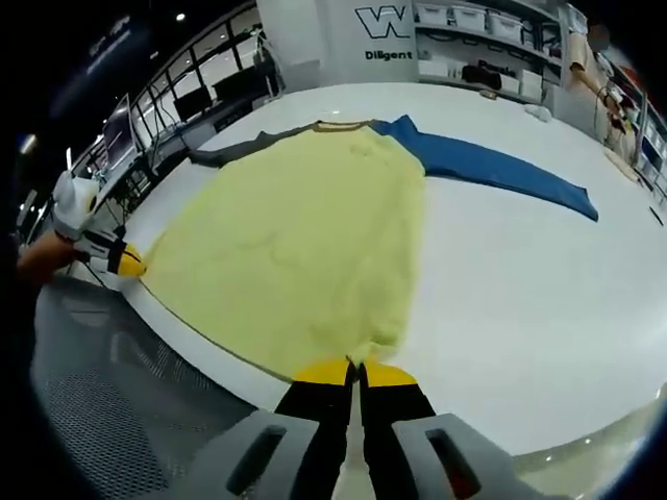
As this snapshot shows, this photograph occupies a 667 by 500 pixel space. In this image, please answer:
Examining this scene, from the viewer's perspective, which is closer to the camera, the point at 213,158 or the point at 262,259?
the point at 262,259

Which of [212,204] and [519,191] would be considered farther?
[212,204]

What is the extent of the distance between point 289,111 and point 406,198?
60.6 centimetres

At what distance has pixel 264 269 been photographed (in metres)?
0.18

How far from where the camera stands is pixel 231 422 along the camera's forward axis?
107mm

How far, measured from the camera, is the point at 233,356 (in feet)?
0.46

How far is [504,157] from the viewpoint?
0.820 feet

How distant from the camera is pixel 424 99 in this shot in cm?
49.4

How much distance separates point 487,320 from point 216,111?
2.61 meters

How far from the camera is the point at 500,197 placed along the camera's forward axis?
7.82 inches

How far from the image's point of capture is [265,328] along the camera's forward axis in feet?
0.49

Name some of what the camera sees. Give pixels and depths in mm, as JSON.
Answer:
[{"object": "blue sleeve", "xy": [500, 172], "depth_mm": 224}]

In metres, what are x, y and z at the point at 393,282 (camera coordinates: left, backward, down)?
(-0.034, -0.155, 0.015)

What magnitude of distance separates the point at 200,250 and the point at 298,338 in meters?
0.17

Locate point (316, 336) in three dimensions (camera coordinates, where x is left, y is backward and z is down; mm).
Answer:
(20, -141, 50)

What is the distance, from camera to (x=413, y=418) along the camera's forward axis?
0.06 meters

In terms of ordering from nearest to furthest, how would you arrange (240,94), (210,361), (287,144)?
1. (210,361)
2. (287,144)
3. (240,94)

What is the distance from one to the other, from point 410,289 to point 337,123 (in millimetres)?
387
